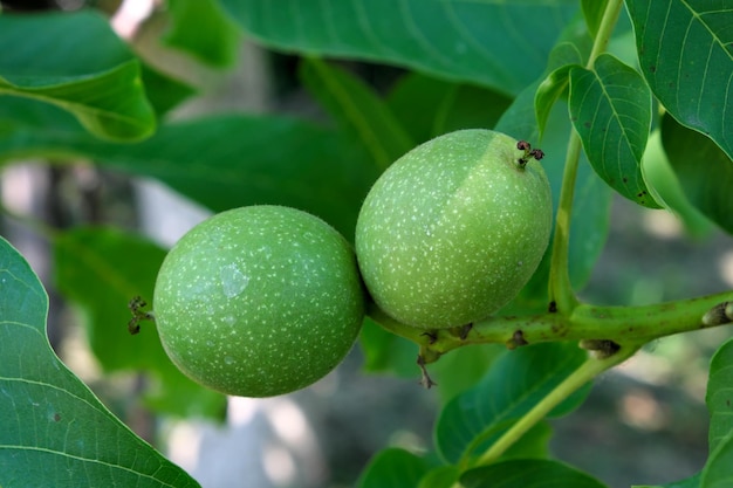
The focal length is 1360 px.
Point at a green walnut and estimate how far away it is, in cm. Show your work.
Position in the image: (259, 302)
Edge pixels: (156, 321), (360, 281)
Size in pixels = √((360 − 156)² + (321 − 281)²) = 208 px
Real size ≈ 4.5 cm
Distance from the camera = focal length × real size / size in pixels = 1360 × 4.5 / 208 = 29.4 cm
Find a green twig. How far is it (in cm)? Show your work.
Position in the image: (554, 401)
Edge pixels: (474, 464), (637, 346)
Size in pixels = √((637 − 474)² + (464 − 346)²) = 201 px
Real size ≈ 4.7 cm
Distance from the camera = focal length × real size / size in pixels = 1360 × 4.7 / 201 = 31.8 cm
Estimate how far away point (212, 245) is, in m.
0.296
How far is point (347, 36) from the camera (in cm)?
42.4
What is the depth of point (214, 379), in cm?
29.6
